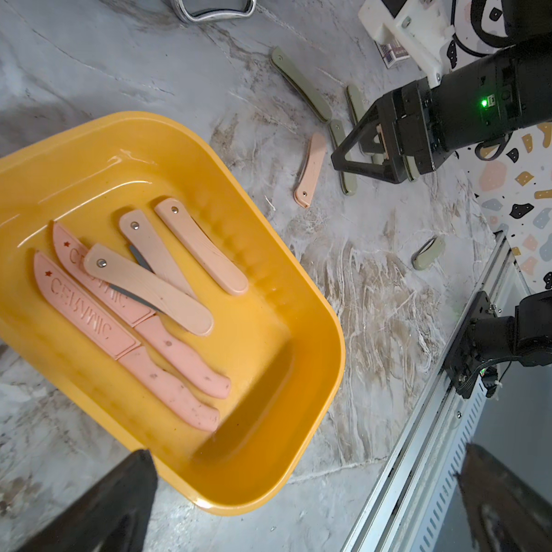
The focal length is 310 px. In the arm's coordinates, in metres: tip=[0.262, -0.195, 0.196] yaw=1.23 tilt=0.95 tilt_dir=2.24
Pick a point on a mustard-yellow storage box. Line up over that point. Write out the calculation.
Mustard-yellow storage box: pixel (253, 478)
Spot straight below the gripper: (167, 417)
Error right in the image ≈ 0.050 m
Error up in the image ≈ -0.037 m
Image right, in the arm's axes = (cos(yaw), sin(yaw)) = (cos(1.23), sin(1.23)) = (0.334, 0.942)
Image up, in the arm's axes = (-sin(yaw), cos(yaw)) = (-0.942, 0.334)
Move = error right × image right + error up × image up = 0.050 × (0.334, 0.942) + (-0.037) × (-0.942, 0.334) = (0.052, 0.035) m
Goal = tip + move = (0.262, -0.195) + (0.052, 0.035) = (0.314, -0.160) m
Distance to move = √(0.052² + 0.035²) = 0.063 m
Lined up before moving (within 0.02 m)? 0.063 ≥ 0.02, so no
